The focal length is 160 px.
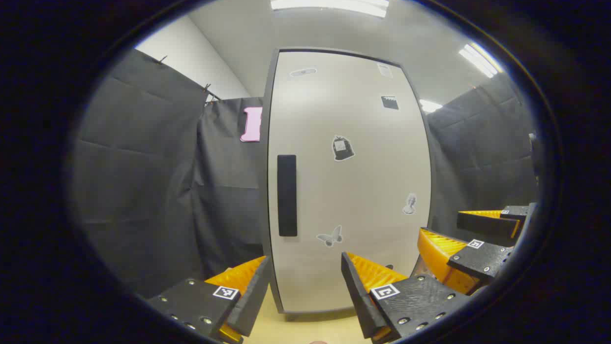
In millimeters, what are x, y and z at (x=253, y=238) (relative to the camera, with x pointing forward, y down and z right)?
(935, 506, -348)

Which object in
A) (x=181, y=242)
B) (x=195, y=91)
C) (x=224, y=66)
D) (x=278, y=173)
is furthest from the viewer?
(x=224, y=66)

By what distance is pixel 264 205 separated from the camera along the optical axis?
10.80 inches

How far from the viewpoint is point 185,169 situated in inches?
37.28

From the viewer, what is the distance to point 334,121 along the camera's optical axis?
0.932 ft

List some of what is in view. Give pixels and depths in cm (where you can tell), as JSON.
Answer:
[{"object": "cabinet", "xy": [349, 182], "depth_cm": 27.5}, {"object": "dark upright bar handle", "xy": [287, 195], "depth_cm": 26.2}, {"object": "pale wooden table", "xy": [303, 332]}]

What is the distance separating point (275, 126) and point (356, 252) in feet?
1.06

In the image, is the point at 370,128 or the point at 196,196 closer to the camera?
the point at 370,128

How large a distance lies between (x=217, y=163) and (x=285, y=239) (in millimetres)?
1054

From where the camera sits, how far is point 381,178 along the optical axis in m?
0.28

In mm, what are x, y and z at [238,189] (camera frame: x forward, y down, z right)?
(1008, 136, -462)

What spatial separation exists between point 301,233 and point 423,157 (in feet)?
1.04

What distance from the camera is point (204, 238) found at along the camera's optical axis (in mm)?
903

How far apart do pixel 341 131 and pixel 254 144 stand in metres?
1.02

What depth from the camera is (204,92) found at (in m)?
1.17

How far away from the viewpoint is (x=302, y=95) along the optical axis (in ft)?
0.95

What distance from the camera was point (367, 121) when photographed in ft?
0.93

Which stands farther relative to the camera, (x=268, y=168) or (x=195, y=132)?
(x=195, y=132)
